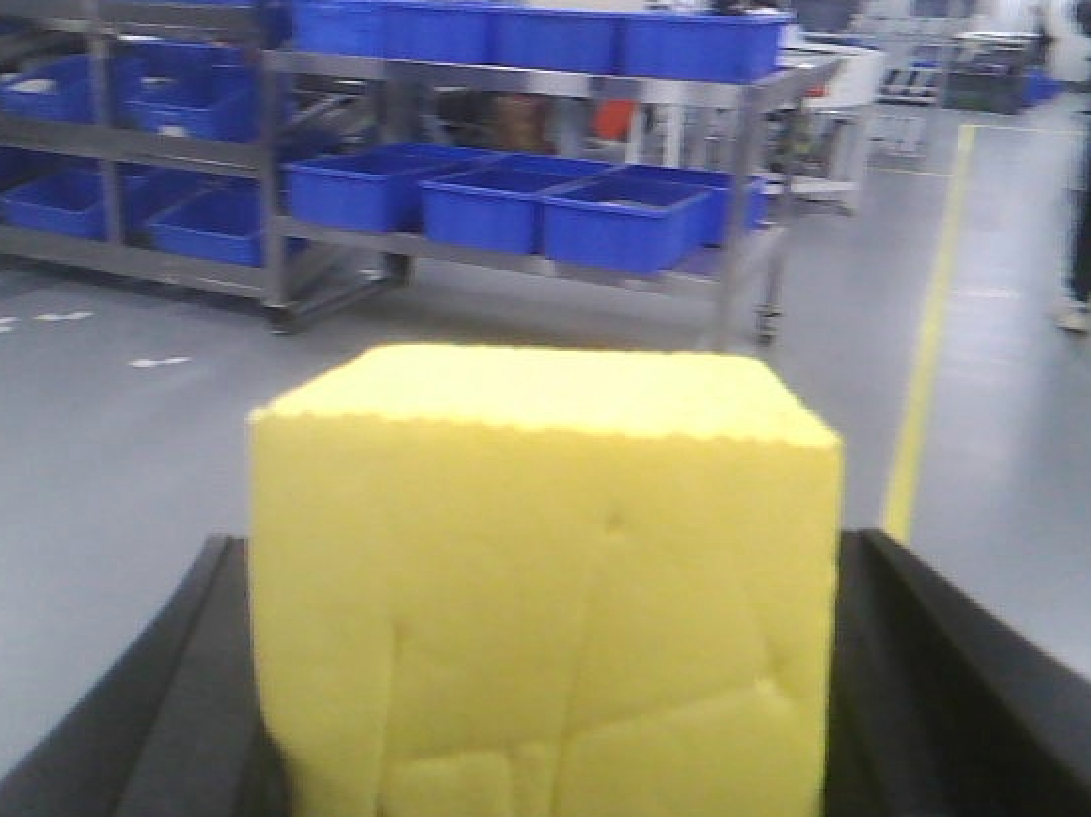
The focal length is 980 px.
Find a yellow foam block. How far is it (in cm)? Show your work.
Pixel: (542, 572)
Opposite edges: (252, 593), (832, 593)
Size in pixels = 832 - 252 = 580 px
Actual size: about 5.0 cm
Distance = focal length * actual size / size in pixels = 980 * 5.0 / 580 = 8.4 cm
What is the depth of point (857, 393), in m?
2.703
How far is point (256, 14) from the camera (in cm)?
278.1
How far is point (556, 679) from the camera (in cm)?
8.3
